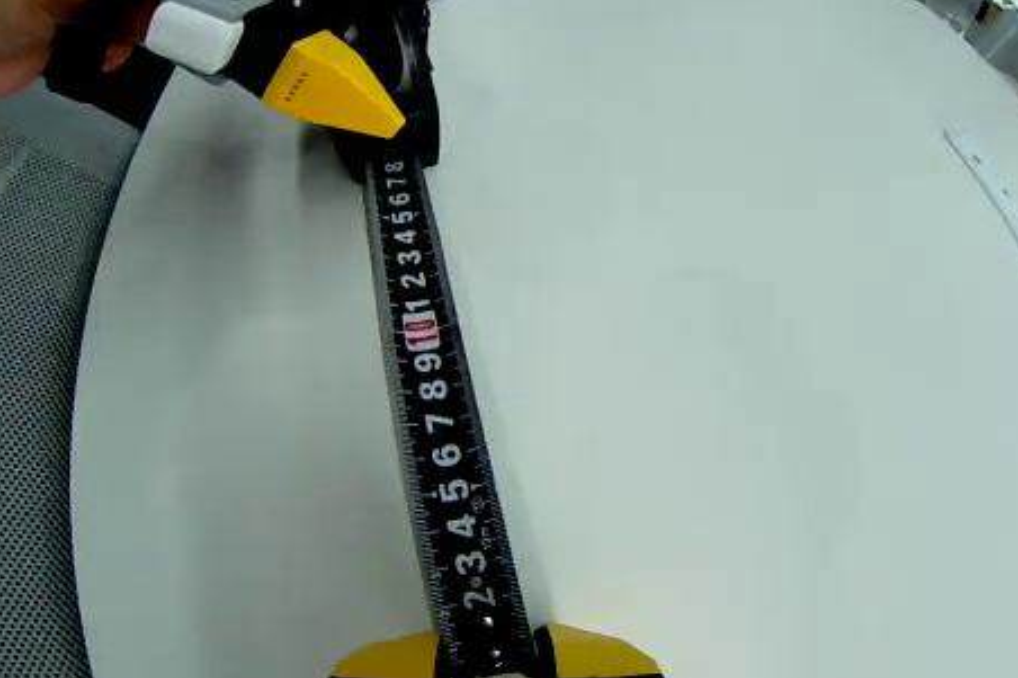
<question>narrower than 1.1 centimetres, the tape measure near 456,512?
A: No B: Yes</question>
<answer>A</answer>
